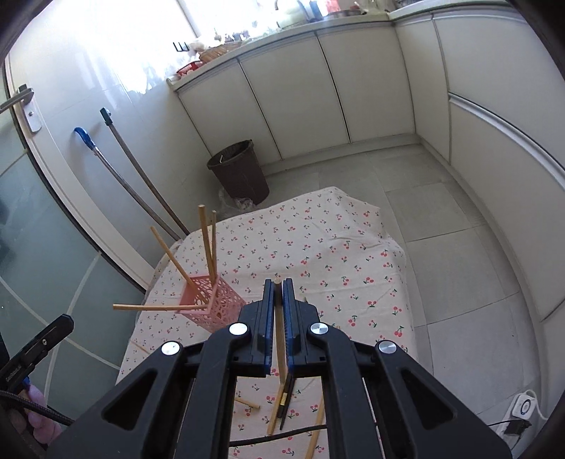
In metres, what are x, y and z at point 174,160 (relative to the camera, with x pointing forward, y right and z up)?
(0.940, -0.512, 0.356)

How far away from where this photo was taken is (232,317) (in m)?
0.349

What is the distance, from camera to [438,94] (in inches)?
22.03

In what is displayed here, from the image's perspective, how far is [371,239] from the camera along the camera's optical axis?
15.82 inches

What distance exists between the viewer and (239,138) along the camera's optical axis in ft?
3.776

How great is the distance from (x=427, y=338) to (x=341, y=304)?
340mm

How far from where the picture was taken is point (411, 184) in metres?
0.834

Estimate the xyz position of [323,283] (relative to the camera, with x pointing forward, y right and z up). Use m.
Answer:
(0.375, 0.079, -0.089)

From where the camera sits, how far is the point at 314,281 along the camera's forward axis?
0.383 meters

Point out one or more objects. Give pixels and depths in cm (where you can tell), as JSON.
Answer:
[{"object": "dark brown ribbed plastic bin", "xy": [238, 170], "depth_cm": 99.1}, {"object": "white power strip", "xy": [524, 411]}, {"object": "lacy perforated wall", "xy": [215, 302], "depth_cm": 31.4}, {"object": "loose chopsticks", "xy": [279, 406], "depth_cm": 24.0}]

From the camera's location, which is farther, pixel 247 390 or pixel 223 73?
pixel 223 73

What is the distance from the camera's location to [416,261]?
58.9 centimetres

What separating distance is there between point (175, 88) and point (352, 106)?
97.1 cm

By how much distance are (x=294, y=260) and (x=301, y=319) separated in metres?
0.340

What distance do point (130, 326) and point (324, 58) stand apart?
4.336 feet

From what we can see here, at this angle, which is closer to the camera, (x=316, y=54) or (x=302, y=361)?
(x=302, y=361)

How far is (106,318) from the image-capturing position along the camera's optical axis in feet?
1.353
